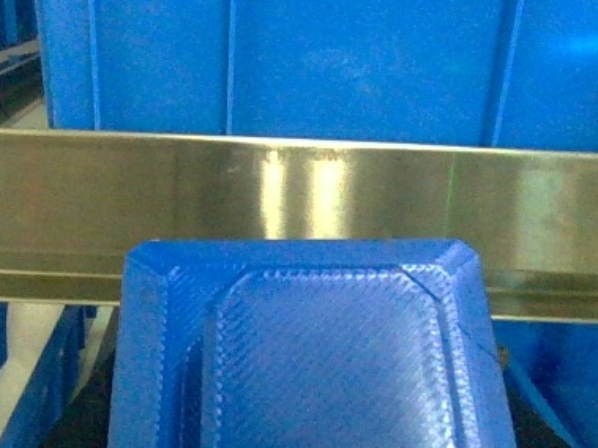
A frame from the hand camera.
Compute the depth of the surface at column 403, row 428 in camera coordinates. Roughly is fine. Answer: 64 millimeters
I'm trying to tell which is farther from the camera, the surface at column 158, row 384 or the surface at column 415, row 130. Answer: The surface at column 415, row 130
Can you tell how far the surface at column 325, row 286 is from the camera? Roughly is fine. Answer: 68 millimeters
